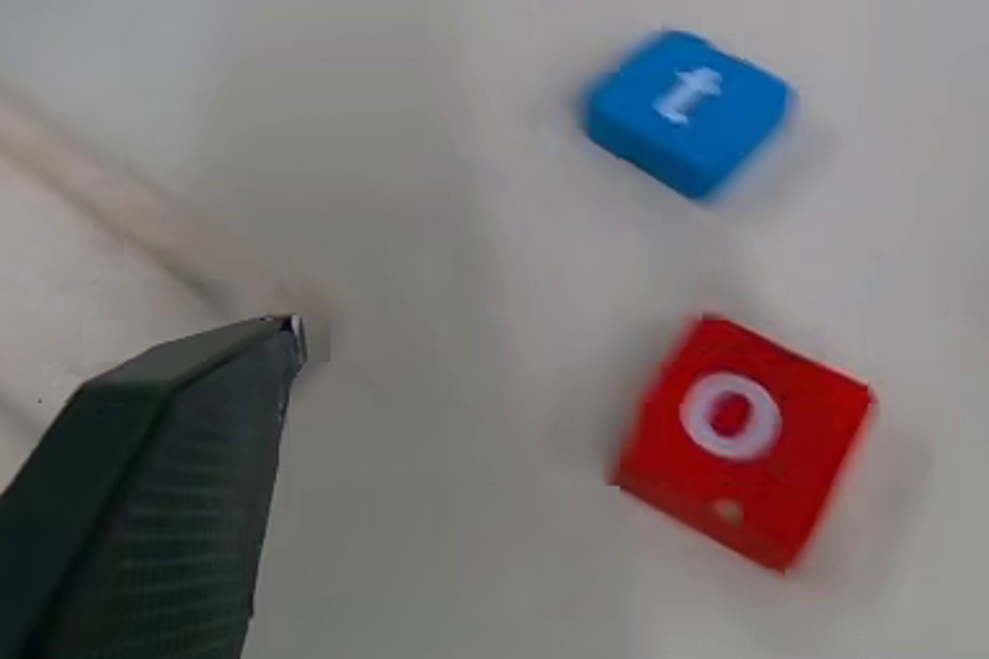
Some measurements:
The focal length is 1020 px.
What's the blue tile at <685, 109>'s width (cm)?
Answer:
3
